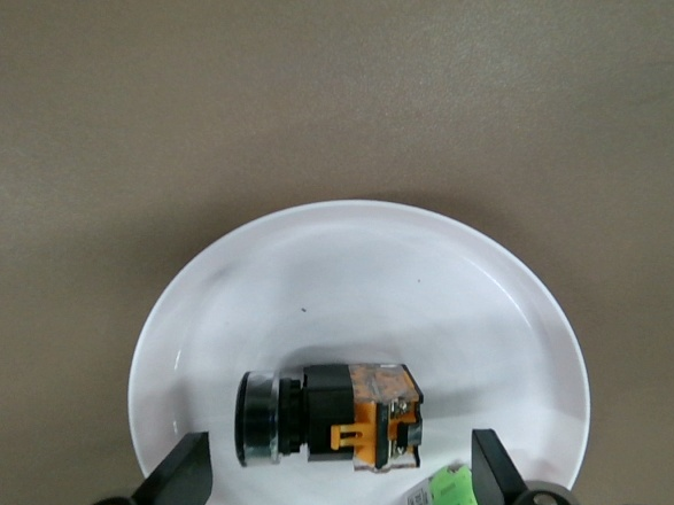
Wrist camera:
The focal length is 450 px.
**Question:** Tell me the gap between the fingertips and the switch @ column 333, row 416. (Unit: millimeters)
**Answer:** 13 mm

